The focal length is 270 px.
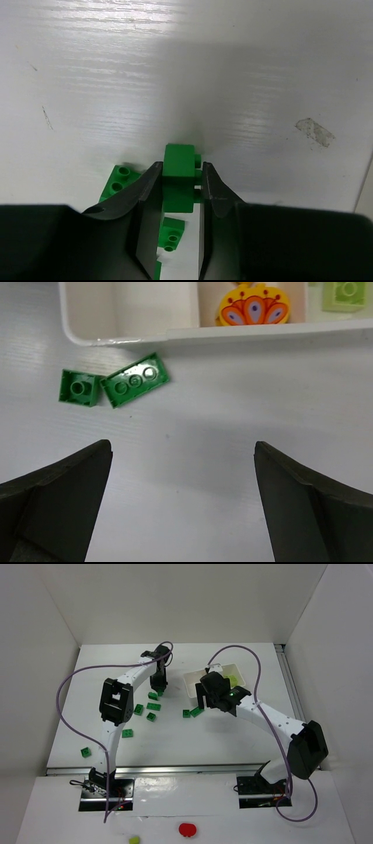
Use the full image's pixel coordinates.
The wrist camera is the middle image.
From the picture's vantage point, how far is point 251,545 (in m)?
0.308

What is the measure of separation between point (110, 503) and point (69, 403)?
115 mm

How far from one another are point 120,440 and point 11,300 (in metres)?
0.176

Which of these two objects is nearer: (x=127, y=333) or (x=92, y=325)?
(x=92, y=325)

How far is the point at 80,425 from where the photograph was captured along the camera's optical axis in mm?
286

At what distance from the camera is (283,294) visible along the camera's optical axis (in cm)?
23.3

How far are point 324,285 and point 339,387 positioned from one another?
10.4 cm

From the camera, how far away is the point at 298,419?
287 mm

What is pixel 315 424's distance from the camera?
28.8cm

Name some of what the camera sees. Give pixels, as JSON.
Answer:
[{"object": "white tray", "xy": [130, 337]}]

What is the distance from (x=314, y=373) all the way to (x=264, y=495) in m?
0.199

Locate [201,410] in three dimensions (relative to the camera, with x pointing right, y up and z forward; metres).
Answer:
(0.015, 0.013, 0.284)

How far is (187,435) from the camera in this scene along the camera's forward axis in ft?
0.946

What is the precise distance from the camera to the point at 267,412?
0.936 ft

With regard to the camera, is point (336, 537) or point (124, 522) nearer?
point (336, 537)

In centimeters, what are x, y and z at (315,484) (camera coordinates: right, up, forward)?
(4.1, -2.0, 8.5)

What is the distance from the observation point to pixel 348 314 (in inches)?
10.26

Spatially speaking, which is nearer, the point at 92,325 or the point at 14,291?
the point at 92,325
